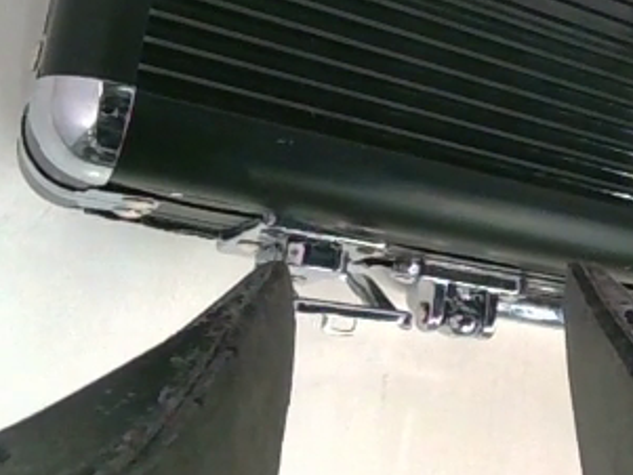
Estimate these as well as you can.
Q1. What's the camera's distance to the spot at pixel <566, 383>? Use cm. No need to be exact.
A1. 27 cm

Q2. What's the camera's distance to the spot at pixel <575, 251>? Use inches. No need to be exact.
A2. 8 in

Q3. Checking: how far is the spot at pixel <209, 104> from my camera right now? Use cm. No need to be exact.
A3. 17 cm

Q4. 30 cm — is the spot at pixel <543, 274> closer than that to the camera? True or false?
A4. true

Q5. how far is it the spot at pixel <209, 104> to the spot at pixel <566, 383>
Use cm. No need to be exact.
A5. 16 cm

